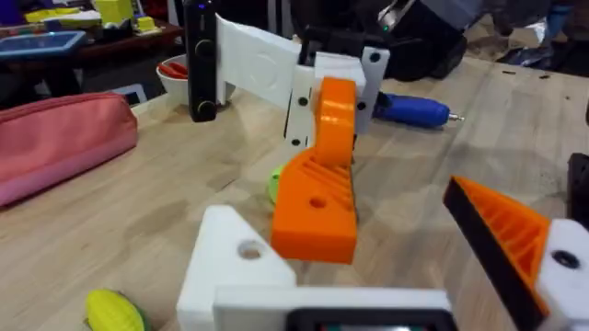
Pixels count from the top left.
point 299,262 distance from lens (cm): 35.2
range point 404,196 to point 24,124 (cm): 50.7
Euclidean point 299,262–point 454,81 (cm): 59.5
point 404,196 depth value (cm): 43.5
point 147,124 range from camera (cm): 59.8
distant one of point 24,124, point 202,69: point 24,124
